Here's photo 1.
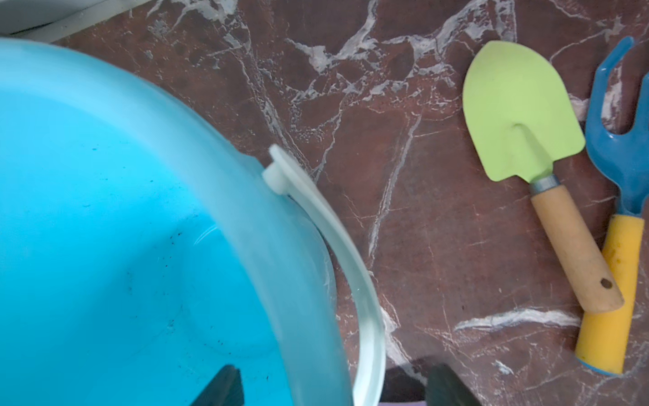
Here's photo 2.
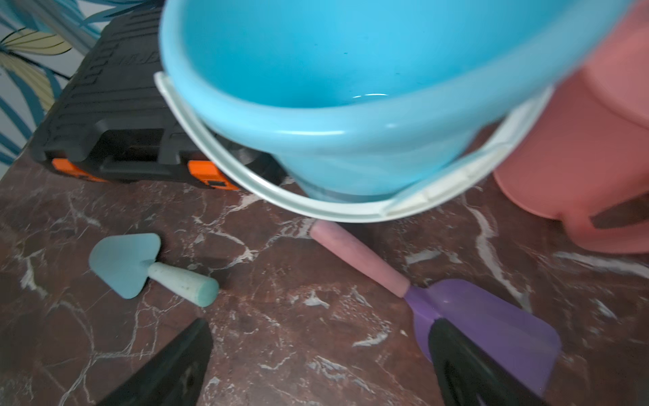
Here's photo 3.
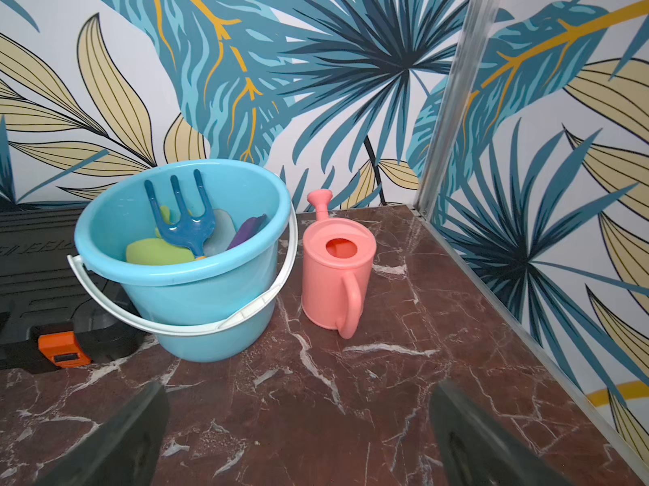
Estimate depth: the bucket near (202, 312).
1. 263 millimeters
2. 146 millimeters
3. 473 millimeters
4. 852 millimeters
1
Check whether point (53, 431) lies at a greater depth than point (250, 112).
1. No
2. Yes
1
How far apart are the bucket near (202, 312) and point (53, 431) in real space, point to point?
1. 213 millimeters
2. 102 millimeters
1
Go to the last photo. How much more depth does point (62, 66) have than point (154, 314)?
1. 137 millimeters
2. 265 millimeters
1
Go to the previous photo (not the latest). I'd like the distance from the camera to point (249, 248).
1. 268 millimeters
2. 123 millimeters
1
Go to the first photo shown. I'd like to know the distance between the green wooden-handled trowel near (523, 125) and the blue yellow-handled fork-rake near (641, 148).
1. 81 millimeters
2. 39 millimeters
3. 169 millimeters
1
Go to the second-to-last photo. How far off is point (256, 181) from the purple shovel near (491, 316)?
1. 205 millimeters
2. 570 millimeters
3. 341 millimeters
1
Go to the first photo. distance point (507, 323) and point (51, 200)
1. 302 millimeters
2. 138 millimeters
1
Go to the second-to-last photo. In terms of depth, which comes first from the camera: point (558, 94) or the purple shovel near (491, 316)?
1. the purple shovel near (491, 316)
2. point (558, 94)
2
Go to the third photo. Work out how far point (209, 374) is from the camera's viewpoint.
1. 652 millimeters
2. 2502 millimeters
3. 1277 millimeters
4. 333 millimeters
4
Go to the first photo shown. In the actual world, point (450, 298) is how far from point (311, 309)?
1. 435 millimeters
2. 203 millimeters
2
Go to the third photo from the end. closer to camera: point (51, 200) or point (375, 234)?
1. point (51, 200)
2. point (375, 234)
1
